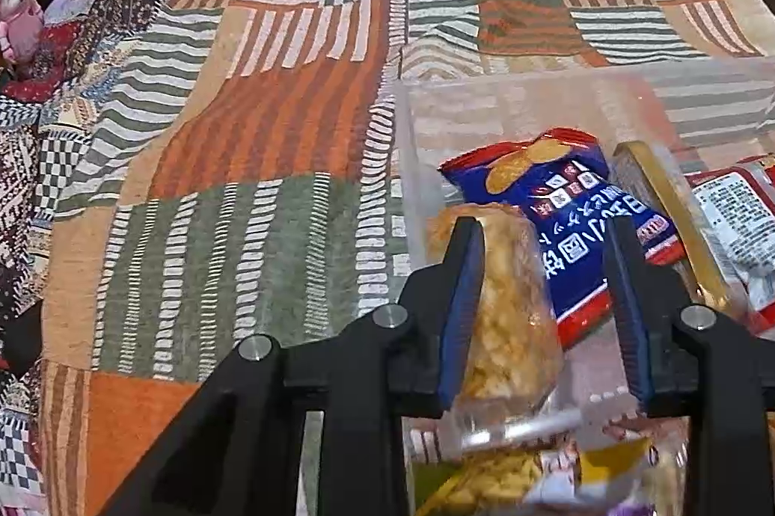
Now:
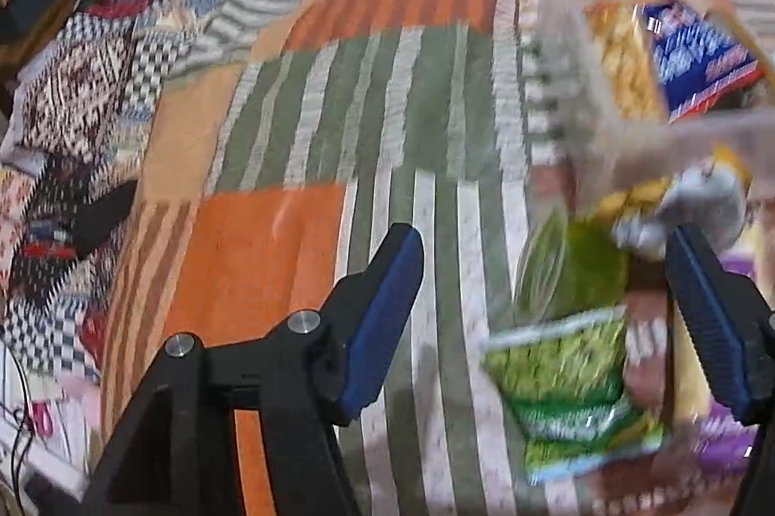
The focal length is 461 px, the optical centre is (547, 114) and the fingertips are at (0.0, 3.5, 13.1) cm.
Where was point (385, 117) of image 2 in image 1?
[238, 306]
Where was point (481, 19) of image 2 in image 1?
[347, 159]
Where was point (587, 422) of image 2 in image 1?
out of view
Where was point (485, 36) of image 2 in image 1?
[352, 181]
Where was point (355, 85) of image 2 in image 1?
[211, 255]
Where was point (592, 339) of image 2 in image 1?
out of view
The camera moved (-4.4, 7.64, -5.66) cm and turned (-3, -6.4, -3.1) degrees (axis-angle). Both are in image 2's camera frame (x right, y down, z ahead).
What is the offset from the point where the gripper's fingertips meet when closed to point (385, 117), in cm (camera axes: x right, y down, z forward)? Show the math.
In image 1: (238, 306)
Lens distortion: too large to triangulate
Estimated depth ≈ 25.2 cm
Right of the camera ≈ -9.3 cm
Down from the camera ≈ 0.2 cm
Offset = (right, down, depth) − fingertips = (-9.3, 0.2, 25.2) − (0.0, 3.5, 13.1) = (-9.3, -3.3, 12.1) cm
Would the fingertips close on that exact spot? no
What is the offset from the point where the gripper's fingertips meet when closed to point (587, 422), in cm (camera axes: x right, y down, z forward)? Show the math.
In image 1: out of view, so can't triangulate
Estimated depth ≈ 14.3 cm
Right of the camera ≈ 1.5 cm
Down from the camera ≈ 11.5 cm
Offset = (right, down, depth) − fingertips = (1.5, 11.5, 14.3) − (0.0, 3.5, 13.1) = (1.5, 8.0, 1.2) cm
Would the fingertips close on that exact spot? no
